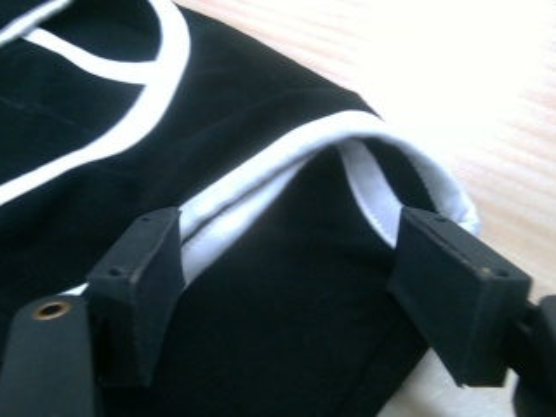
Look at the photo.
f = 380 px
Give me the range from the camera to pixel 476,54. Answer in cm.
The camera is 16.3 centimeters from pixel 476,54.
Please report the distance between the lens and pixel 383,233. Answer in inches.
Maybe 4.0 inches.
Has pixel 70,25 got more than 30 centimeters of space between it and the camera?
No.
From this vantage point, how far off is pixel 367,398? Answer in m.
Somewhere near 0.082 meters.
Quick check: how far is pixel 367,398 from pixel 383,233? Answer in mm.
I get 40 millimeters.
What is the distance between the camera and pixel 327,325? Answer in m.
About 0.090 meters.
